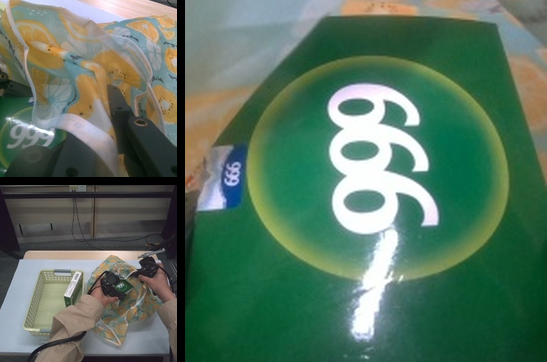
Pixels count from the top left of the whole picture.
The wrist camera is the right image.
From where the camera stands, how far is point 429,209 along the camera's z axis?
0.078m

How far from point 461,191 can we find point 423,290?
2.1 centimetres

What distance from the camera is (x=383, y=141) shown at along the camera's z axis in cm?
8.0

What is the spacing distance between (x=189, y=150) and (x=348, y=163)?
0.117 m

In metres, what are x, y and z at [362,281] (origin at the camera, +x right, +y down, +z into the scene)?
(-0.001, 0.019, 0.075)

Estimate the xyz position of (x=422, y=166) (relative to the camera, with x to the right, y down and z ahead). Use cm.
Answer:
(1.1, -0.3, 7.9)

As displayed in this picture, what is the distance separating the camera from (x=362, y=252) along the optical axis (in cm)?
7.6

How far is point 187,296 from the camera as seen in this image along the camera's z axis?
67 millimetres

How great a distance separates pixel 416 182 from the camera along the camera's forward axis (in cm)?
7.8

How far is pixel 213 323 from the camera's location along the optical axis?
0.214ft

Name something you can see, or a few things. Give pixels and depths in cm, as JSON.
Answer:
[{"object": "green box", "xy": [373, 240], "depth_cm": 7.7}]

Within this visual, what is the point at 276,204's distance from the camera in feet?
0.241

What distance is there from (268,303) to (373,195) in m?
0.028

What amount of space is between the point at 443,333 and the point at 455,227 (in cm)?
2.0

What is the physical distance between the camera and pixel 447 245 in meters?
0.079
